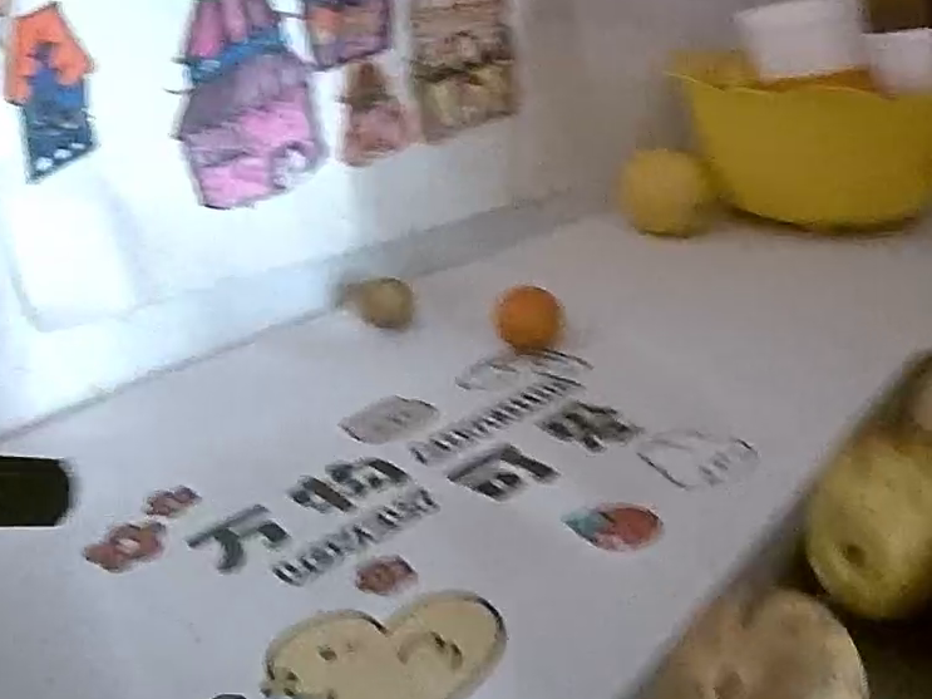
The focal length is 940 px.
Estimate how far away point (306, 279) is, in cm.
49.2
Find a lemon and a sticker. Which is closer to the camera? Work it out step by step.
Lemon: at (664, 188), depth: about 56.7 cm
Sticker: at (391, 675), depth: about 26.0 cm
Depths: 26.0 < 56.7
Answer: sticker
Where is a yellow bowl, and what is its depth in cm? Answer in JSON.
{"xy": [823, 154], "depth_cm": 52.7}
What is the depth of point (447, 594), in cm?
29.2
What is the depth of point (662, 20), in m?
0.611
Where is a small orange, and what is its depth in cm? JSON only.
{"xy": [531, 313], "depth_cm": 43.9}
